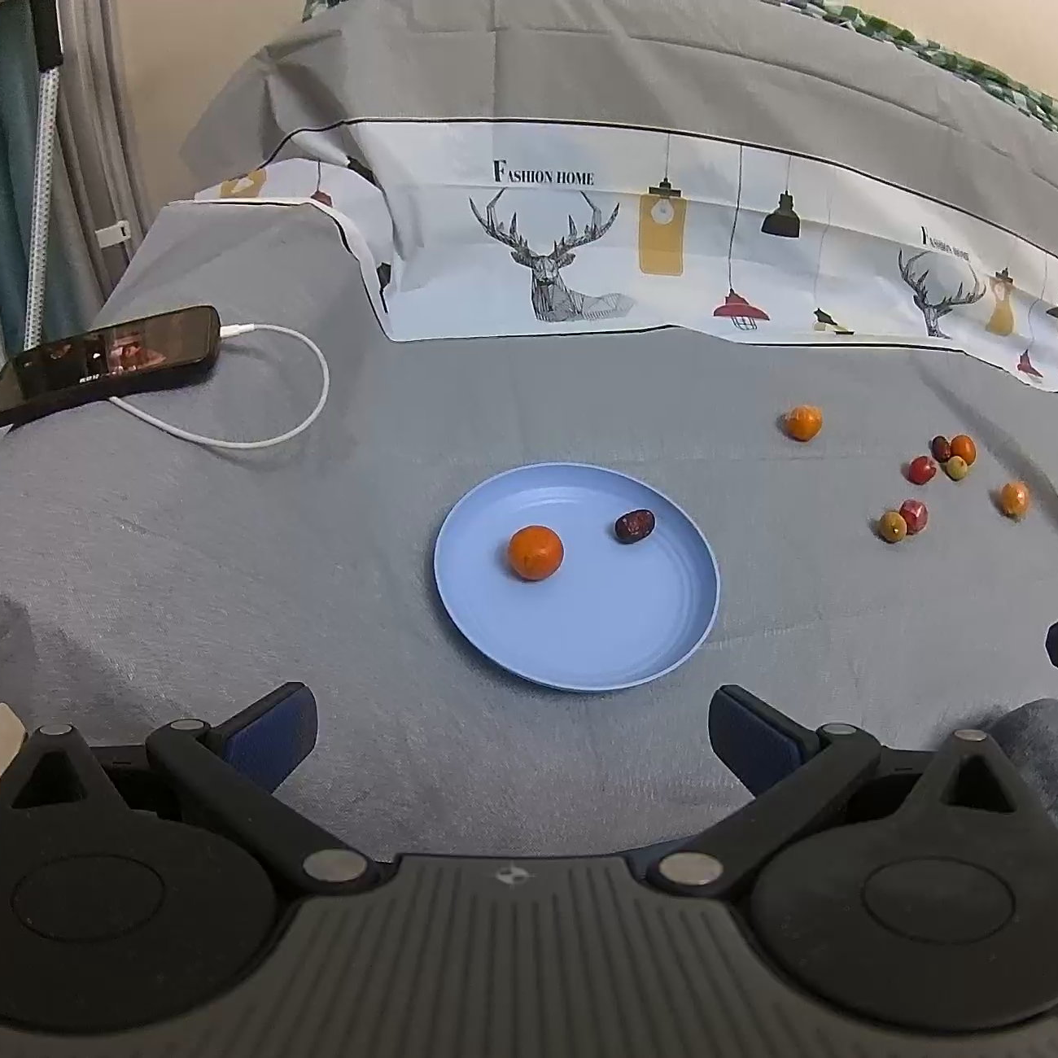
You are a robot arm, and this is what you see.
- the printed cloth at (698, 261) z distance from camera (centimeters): 71
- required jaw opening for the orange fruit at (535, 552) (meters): 0.04
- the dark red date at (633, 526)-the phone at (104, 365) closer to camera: phone
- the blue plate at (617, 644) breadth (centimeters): 20
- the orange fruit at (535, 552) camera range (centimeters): 41
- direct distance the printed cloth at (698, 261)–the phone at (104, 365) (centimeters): 70
